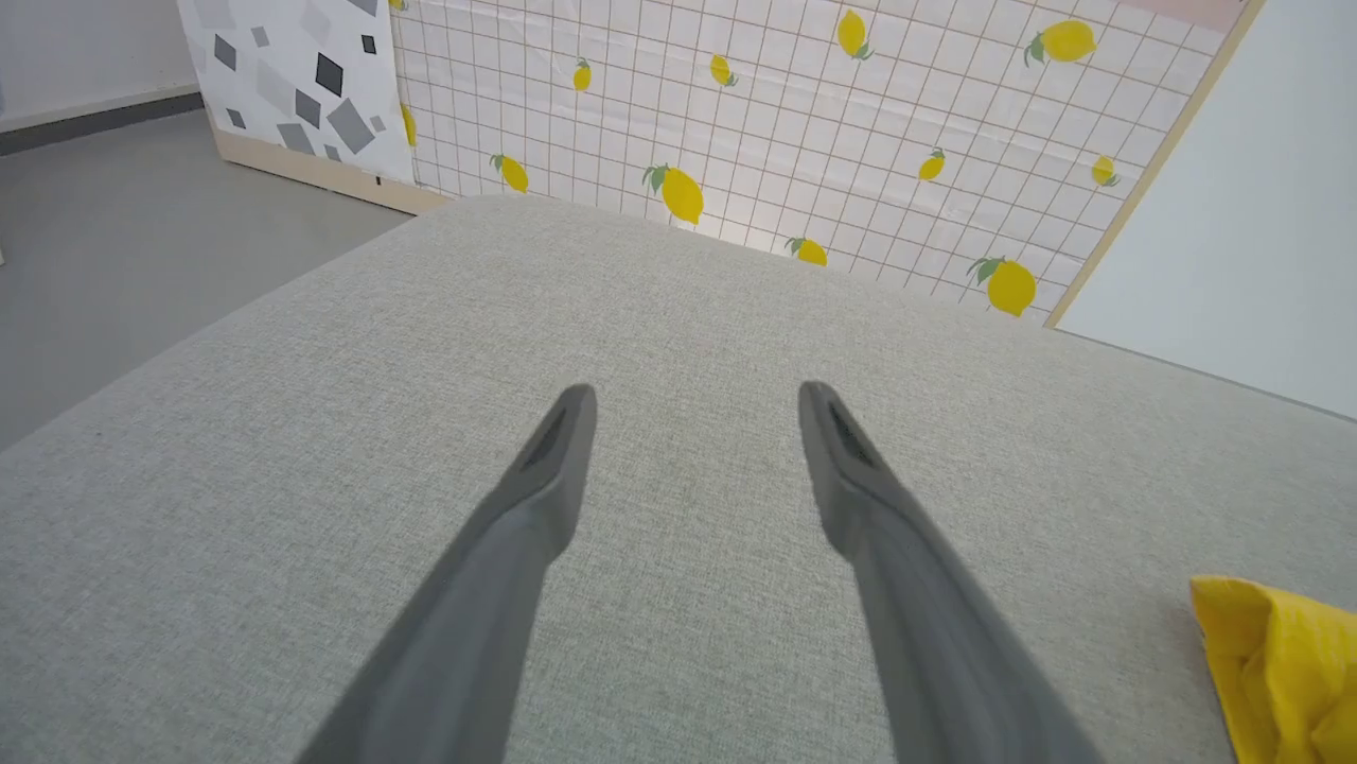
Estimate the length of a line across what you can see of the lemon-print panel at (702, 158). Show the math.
Actual span ≈ 128.8 cm
Edges: (413, 158), (1152, 158)
Apparent span = 1152 − 413 = 739 px
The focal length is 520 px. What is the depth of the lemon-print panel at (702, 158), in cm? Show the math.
Depth = focal length × actual span / apparent span = 520 × 128.8 / 739 = 90.6 cm
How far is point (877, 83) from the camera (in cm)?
76.9
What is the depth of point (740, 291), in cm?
36.4
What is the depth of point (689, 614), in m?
0.18
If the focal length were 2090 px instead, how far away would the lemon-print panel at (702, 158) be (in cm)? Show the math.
Depth = focal length × actual span / apparent span = 2090 × 128.8 / 739 = 364.3 cm
